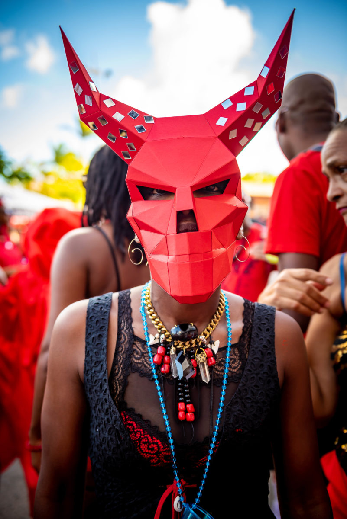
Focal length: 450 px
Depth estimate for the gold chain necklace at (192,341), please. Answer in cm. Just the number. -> 72.0
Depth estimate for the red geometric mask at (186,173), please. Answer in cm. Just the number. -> 65.1
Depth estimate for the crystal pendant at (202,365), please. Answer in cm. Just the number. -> 71.2
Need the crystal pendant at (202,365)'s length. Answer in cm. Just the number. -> 5.7
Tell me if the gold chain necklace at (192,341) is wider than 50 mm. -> yes
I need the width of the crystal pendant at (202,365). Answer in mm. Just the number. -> 13
